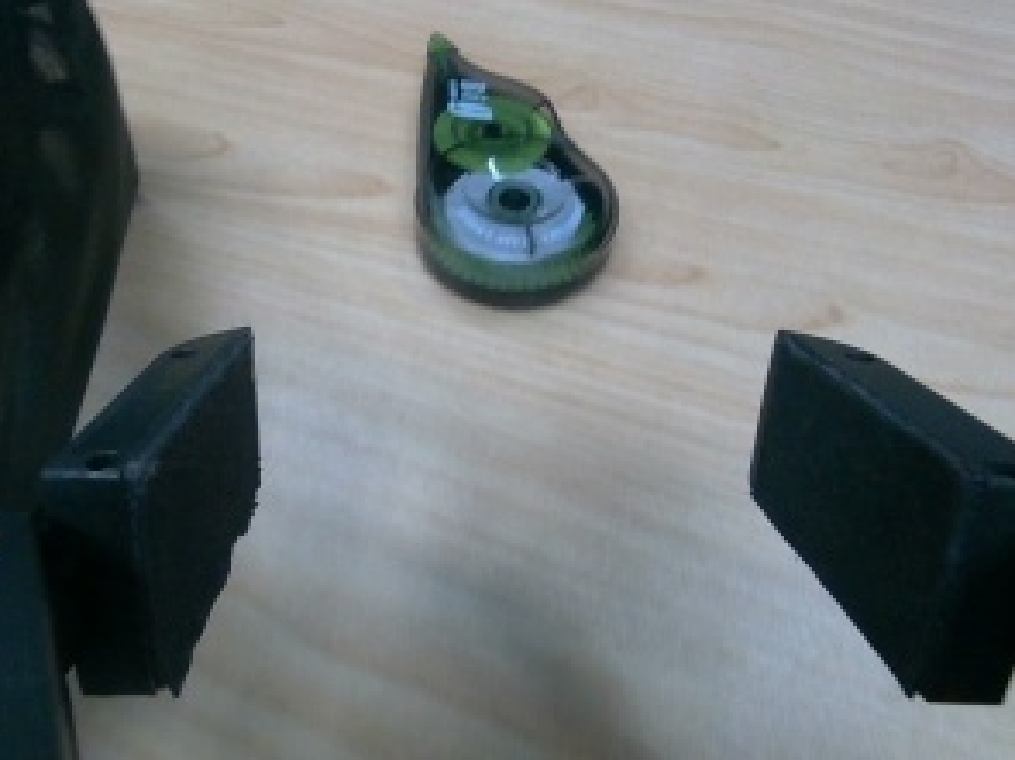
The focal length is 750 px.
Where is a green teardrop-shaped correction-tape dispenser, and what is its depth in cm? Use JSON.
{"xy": [517, 194], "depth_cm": 18.0}
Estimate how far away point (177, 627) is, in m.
0.072
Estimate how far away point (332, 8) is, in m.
0.257
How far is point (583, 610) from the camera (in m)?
0.137
